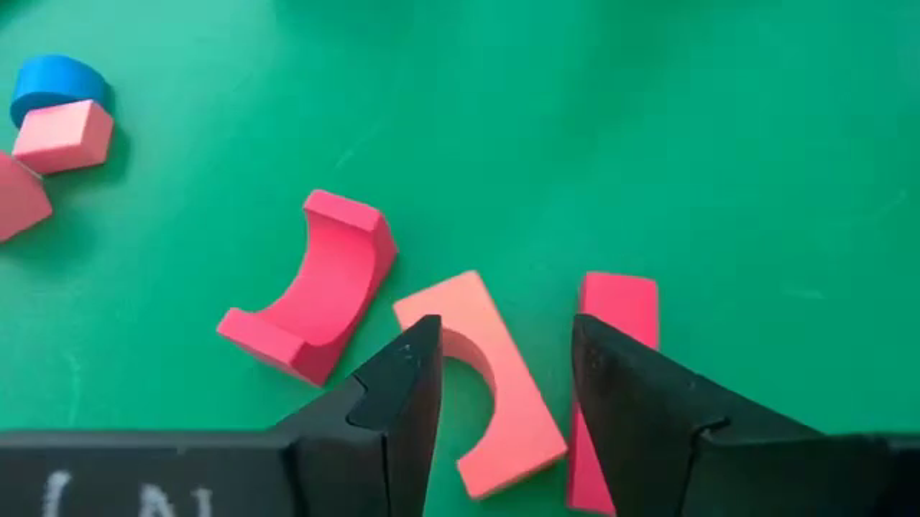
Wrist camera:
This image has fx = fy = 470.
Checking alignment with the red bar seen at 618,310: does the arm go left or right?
Right

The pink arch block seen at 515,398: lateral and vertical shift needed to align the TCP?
Right by 0.5 centimeters; down by 2.7 centimeters

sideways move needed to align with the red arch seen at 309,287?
Left by 6.7 centimeters

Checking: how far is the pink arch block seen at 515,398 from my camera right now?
13.3 centimeters

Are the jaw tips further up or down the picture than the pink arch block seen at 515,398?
Up

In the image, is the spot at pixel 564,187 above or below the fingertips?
Above

